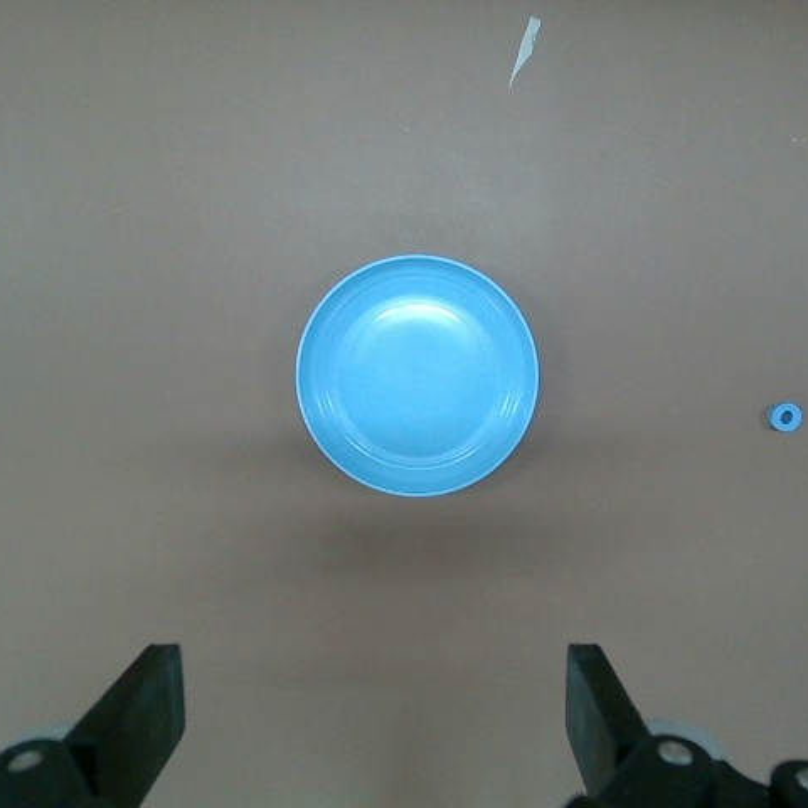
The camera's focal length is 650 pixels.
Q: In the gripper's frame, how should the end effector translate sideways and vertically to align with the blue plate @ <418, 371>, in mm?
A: right 10mm / up 62mm
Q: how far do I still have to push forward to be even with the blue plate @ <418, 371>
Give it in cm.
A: 39.1cm
